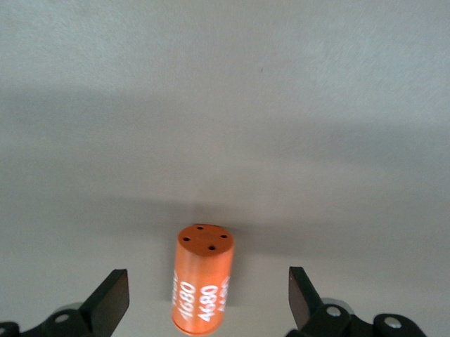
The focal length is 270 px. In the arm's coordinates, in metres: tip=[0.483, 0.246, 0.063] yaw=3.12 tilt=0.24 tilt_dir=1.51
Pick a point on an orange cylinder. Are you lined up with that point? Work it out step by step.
Orange cylinder: at (205, 246)
Spot straight below the gripper: (215, 217)
Offset right in the image ≈ -0.007 m
Offset up in the image ≈ -0.010 m
Image right, in the arm's axes = (cos(yaw), sin(yaw)) = (cos(3.12), sin(3.12)) = (-1.000, 0.022)
Image up, in the arm's axes = (-sin(yaw), cos(yaw)) = (-0.022, -1.000)
Move = offset right × image right + offset up × image up = -0.007 × (-1.000, 0.022) + (-0.010) × (-0.022, -1.000) = (0.007, 0.010) m
Target = tip + move = (0.483, 0.246) + (0.007, 0.010) = (0.490, 0.256) m
Distance to move = √(0.007² + 0.010²) = 0.012 m
Lined up (within 0.02 m)? 0.012 < 0.02, so yes
